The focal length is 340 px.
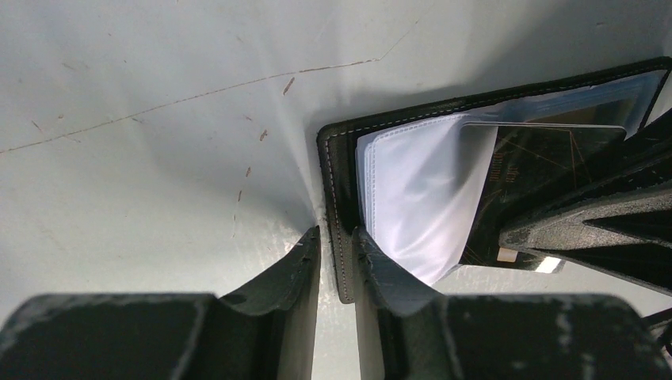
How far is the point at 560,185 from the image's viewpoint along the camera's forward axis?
0.140 m

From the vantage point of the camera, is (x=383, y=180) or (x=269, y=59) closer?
(x=269, y=59)

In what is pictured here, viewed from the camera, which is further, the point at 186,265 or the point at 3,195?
the point at 186,265

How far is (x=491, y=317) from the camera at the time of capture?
0.033 m

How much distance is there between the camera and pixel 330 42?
0.105 meters

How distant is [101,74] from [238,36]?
39mm

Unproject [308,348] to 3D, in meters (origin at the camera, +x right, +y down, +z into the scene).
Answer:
(-0.009, 0.050, 0.108)

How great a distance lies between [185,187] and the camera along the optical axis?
0.396ft

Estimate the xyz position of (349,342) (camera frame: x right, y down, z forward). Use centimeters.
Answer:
(0.7, 9.7, 21.7)

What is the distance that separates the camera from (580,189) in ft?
0.435

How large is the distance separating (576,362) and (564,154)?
12.7 cm

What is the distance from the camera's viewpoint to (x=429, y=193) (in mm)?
145

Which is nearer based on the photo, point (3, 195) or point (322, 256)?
point (3, 195)

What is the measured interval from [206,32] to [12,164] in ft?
0.232

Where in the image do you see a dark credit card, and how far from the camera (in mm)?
(547, 170), 138 mm

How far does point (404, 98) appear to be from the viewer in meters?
0.124

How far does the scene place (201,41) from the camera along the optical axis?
95mm

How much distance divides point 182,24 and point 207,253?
0.088 meters
